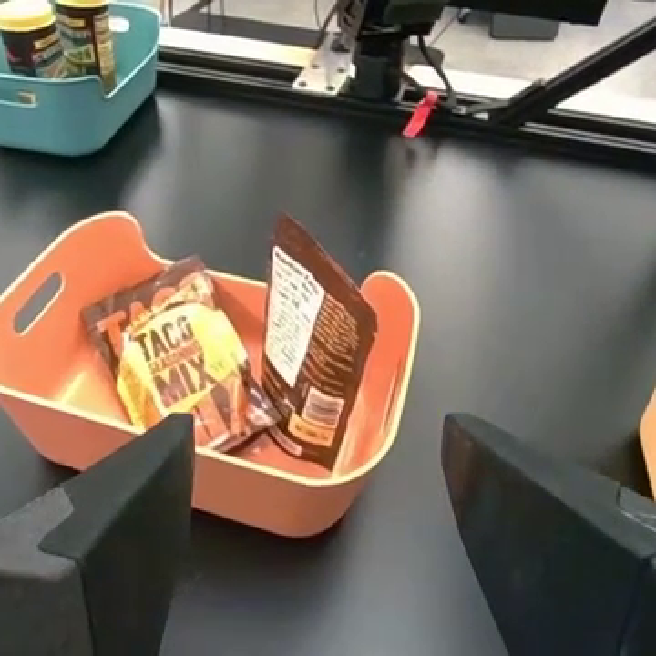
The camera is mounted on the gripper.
**Which way should I jog the tool to line it up with the pink bin at (37, 367), left or right? Use a full sentence.**
In this image, the pink bin at (37, 367) sits on the gripper's left.

**In gripper-forward terms, how far away is the packet at (321, 316) from the tips? Use a full sentence.**
Counting only the direction the gripper points, the packet at (321, 316) is ahead of the jaw tips by 15.8cm.

**Say the depth of the pink bin at (37, 367). Use a full sentence.**
From the viewpoint of this photo, the pink bin at (37, 367) is 32.7cm away.

**Does the hand's line of travel pass the packet at (321, 316) at a distance of 1.9cm or less? (Y/N)**
N

